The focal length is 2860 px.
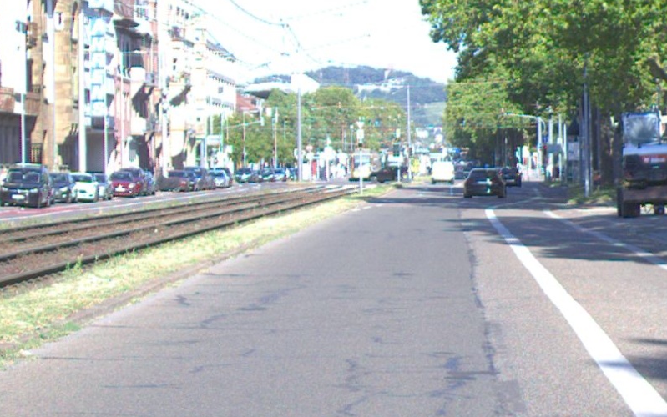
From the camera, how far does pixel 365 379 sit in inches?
784

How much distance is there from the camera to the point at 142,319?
27.1 meters

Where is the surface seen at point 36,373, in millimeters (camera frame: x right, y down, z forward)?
(-2097, 1159, 20319)

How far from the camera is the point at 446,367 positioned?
21179mm

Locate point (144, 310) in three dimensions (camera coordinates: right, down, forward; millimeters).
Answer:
(-1883, 1016, 28623)

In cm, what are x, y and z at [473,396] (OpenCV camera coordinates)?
(92, 122, 1865)

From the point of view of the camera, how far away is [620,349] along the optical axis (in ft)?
76.2

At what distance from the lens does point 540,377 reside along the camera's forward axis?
66.3ft

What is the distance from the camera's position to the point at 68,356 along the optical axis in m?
22.2

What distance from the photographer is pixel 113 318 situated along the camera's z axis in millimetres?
26505

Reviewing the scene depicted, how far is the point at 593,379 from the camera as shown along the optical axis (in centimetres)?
2003

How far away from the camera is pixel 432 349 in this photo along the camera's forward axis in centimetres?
2321
